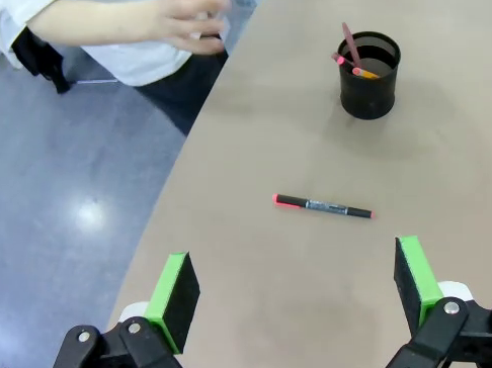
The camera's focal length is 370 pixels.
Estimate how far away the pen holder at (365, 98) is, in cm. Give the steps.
True span ~ 12.5 cm
Edges: (362, 119), (374, 32)
Apparent span = sqrt((374 - 362)**2 + (119 - 32)**2) = 88 px
Depth = focal length * true span / apparent span = 370 * 12.5 / 88 = 52.6 cm
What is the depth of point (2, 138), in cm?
203.5
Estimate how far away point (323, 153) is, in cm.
51.9
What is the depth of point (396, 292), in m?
0.420
